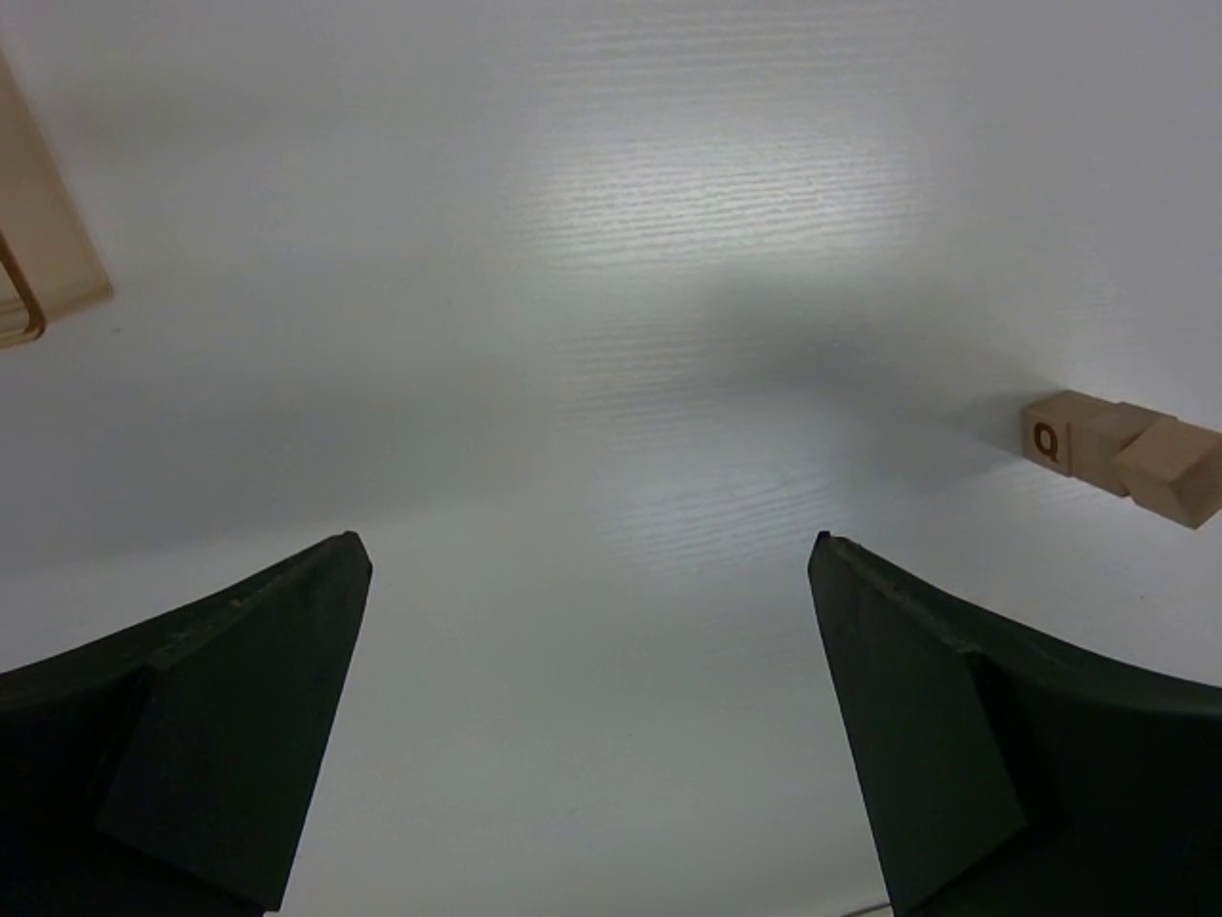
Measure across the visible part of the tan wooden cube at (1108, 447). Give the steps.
Actual size: about 3.9 cm
Edge pixels: (1091, 482), (1129, 405)
Size in pixels = sqrt((1129 - 1091)^2 + (482 - 405)^2) = 86 px
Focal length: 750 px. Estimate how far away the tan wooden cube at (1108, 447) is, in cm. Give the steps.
Depth = focal length * actual size / size in pixels = 750 * 3.9 / 86 = 34.0 cm
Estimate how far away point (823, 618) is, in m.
0.143
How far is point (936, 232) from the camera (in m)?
0.330
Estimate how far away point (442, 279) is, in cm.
28.8
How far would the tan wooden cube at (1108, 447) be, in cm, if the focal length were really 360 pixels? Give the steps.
Depth = focal length * actual size / size in pixels = 360 * 3.9 / 86 = 16.3 cm
